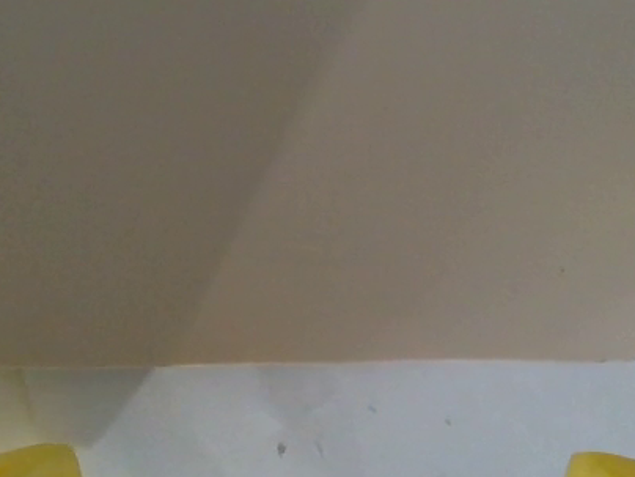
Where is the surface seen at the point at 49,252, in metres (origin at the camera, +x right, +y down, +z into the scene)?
(-0.037, 0.002, 0.085)

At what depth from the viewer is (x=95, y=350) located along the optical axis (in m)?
0.090

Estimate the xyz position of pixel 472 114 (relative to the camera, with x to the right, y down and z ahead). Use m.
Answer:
(0.030, -0.024, 0.122)

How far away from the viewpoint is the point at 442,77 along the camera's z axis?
0.383 ft

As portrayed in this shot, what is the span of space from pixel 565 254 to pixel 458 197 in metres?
0.038

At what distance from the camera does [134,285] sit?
0.091 m

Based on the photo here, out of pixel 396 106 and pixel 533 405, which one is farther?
pixel 533 405

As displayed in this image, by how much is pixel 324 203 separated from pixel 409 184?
0.75 inches

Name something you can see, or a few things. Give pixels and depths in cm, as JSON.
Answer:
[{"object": "folder", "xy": [289, 134], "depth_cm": 10.2}, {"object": "white file", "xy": [398, 181], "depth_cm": 11.6}]

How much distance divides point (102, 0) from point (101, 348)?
1.91 inches

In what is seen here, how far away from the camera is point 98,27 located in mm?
84

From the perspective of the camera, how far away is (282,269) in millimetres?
105

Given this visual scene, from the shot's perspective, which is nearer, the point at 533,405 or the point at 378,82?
the point at 378,82

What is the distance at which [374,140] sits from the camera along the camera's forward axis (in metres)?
0.111

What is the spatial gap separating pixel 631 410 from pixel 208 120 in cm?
14.9

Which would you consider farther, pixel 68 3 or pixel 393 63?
pixel 393 63

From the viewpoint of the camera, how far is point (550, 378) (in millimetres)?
151

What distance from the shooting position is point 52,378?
0.089 meters
